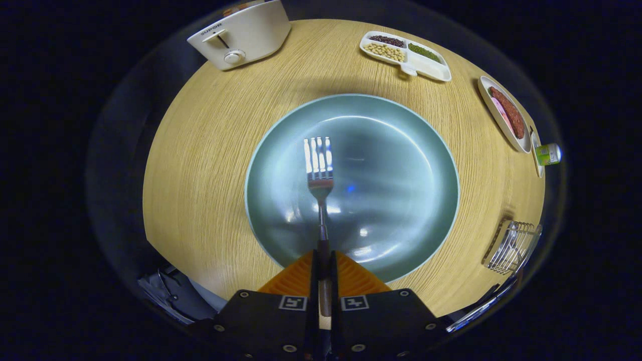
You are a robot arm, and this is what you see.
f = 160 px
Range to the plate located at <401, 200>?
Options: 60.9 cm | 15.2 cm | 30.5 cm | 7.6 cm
15.2 cm
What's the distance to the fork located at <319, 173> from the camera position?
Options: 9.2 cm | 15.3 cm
15.3 cm
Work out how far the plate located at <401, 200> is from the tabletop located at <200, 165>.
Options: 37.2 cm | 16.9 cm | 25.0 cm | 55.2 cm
25.0 cm
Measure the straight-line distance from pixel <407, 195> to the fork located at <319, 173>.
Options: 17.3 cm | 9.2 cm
9.2 cm
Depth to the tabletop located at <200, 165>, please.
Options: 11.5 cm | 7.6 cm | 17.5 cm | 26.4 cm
17.5 cm
